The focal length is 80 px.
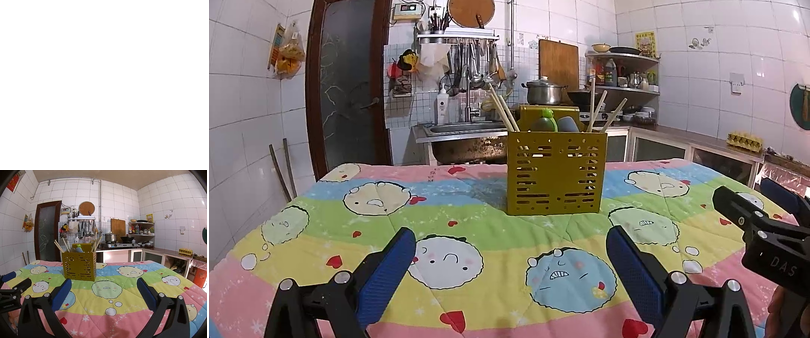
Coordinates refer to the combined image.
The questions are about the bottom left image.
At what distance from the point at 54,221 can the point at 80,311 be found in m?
1.792

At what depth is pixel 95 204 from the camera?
161.1 centimetres

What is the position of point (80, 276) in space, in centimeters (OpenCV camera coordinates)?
(-10.6, 9.7, 34.1)

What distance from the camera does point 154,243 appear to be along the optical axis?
1816 millimetres

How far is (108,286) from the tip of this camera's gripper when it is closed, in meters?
0.182

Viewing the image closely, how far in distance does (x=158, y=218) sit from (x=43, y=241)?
9.246ft

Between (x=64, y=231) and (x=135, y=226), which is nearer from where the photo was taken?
(x=64, y=231)

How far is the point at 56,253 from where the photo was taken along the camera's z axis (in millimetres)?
1526

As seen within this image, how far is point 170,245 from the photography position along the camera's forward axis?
1364 millimetres

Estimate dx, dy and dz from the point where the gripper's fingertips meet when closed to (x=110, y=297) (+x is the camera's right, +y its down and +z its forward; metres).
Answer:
(0.021, 0.101, 0.100)

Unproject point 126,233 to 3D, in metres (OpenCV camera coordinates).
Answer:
(0.600, -0.562, 2.032)

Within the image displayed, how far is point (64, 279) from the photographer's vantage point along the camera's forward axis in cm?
33.6

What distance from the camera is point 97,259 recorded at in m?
1.423

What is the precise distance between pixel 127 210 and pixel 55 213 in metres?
1.878

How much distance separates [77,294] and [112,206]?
6.817ft

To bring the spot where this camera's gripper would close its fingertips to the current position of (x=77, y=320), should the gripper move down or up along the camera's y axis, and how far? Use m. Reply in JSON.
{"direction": "down", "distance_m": 0.122}

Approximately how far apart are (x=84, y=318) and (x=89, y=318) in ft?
0.042

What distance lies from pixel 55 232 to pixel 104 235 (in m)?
1.056

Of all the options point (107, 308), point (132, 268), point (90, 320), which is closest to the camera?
point (90, 320)

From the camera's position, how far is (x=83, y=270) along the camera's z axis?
1.104ft

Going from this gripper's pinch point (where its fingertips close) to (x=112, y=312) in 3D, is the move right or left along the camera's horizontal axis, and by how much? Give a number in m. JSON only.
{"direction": "right", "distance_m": 0.022}

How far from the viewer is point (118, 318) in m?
0.144

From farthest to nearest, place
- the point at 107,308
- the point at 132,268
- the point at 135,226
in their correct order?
the point at 135,226 > the point at 132,268 > the point at 107,308

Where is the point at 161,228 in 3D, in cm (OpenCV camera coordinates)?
(143.9, -66.2, 153.7)

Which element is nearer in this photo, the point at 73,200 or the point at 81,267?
the point at 81,267

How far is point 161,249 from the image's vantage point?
1505mm

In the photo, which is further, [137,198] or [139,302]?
[137,198]
